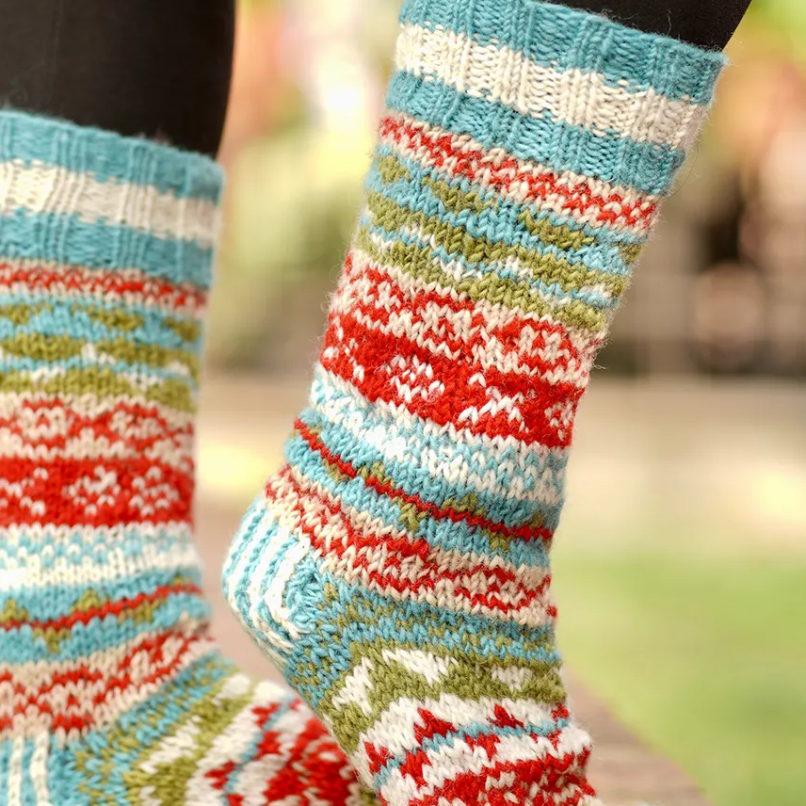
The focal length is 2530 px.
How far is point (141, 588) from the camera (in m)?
1.11
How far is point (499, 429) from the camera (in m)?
0.97
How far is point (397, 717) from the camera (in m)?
0.99
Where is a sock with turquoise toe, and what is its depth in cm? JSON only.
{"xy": [478, 447], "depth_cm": 96.7}
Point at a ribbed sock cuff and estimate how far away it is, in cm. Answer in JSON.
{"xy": [550, 82], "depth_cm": 95.5}
